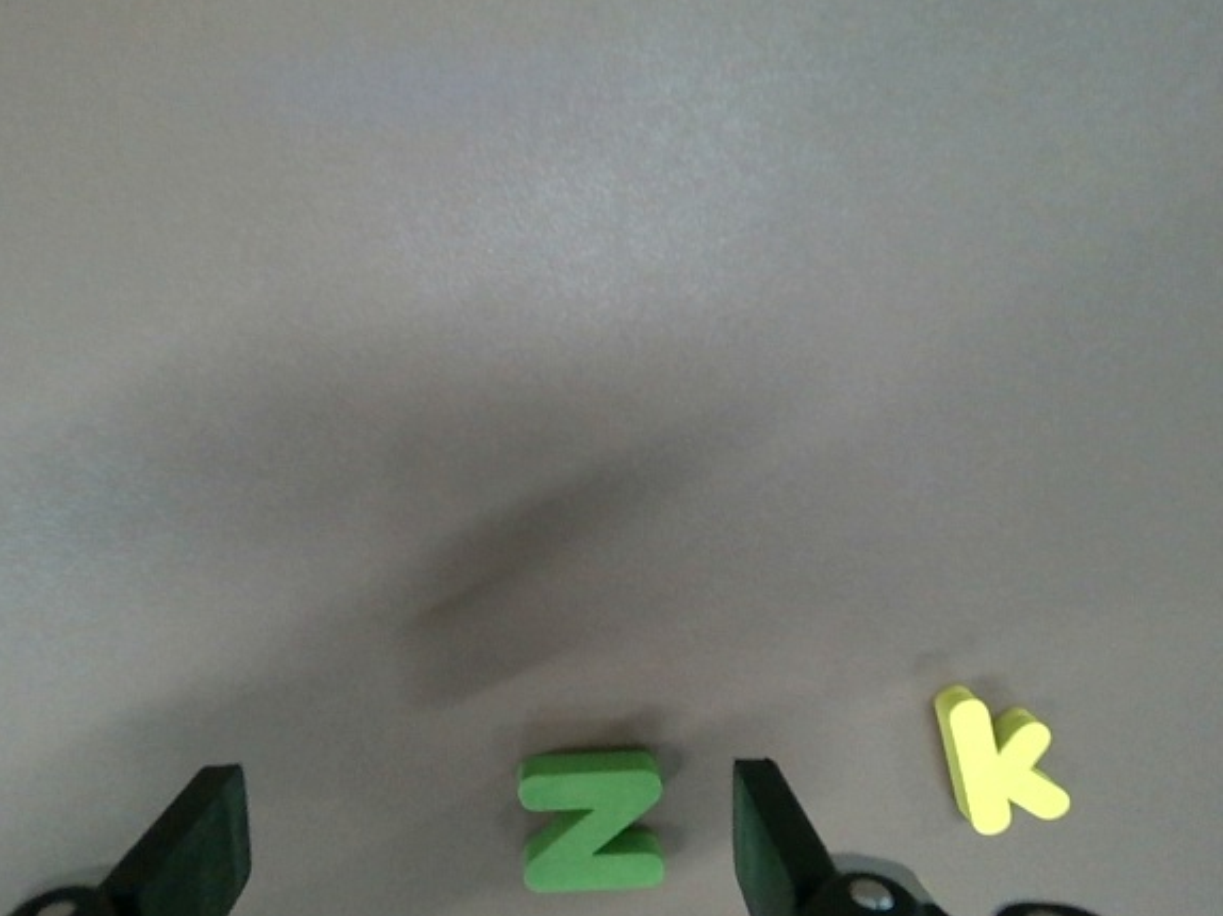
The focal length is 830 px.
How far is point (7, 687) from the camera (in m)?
0.182
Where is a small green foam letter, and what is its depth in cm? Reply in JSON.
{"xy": [591, 848], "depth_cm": 18.4}
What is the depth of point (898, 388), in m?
0.172
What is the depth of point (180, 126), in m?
0.161
